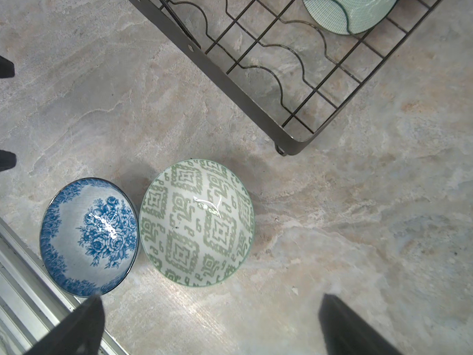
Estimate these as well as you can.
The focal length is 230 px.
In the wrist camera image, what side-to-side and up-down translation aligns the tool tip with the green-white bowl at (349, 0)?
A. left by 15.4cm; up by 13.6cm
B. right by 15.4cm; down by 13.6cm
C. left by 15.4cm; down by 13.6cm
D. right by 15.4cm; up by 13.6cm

D.

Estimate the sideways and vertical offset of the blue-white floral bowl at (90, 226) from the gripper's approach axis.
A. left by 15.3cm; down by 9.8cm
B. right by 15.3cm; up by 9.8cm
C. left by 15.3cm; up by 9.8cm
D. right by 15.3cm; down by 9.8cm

A.

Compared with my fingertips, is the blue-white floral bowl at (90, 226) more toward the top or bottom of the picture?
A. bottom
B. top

B.

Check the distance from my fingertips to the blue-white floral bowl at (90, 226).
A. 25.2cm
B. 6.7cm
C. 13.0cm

A.

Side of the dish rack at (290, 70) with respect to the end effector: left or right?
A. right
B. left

A.

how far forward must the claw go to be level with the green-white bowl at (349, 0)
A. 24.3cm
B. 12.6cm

A.

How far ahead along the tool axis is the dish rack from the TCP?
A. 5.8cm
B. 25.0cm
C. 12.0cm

B.

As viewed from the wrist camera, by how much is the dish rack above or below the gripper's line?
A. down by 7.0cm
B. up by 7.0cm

B.

